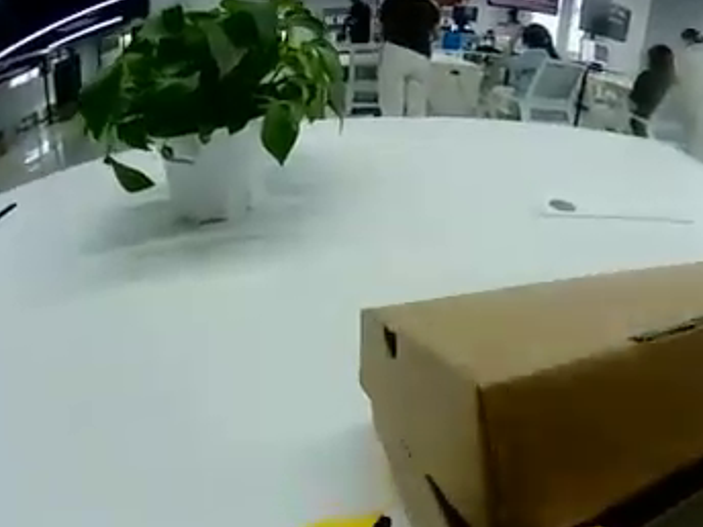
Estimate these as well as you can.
the point at x=546, y=229 depth from viewpoint ... 0.5m
the point at x=146, y=74 camera distance ... 0.4m
viewer distance to the point at x=389, y=70 ... 2.6m
estimated depth of the point at x=417, y=35 ... 2.5m
